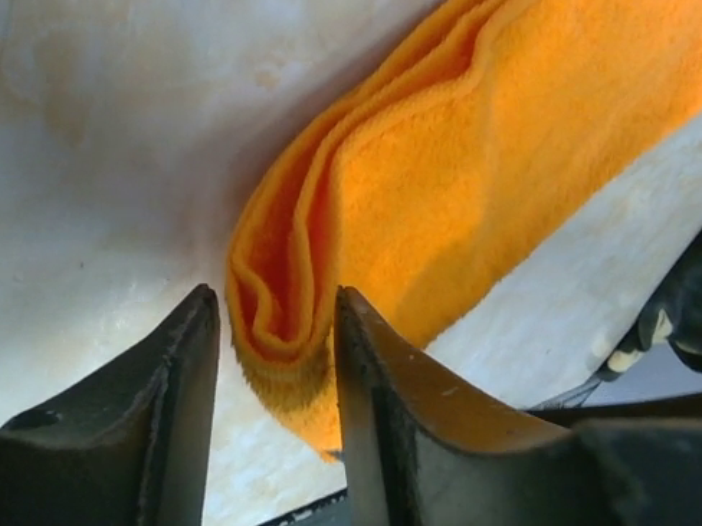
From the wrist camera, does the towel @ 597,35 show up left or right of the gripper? right
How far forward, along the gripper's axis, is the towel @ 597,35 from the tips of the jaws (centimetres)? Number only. 8
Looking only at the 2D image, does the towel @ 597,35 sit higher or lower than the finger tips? higher
